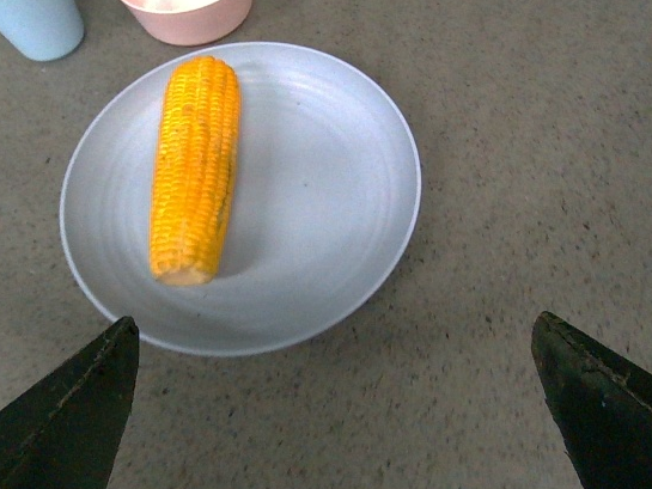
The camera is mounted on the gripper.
the corn at [194, 172] left/right from fingers ... left 6.6 cm
the plate at [327, 197] forward offset from fingertips along the approach axis ... 19.8 cm
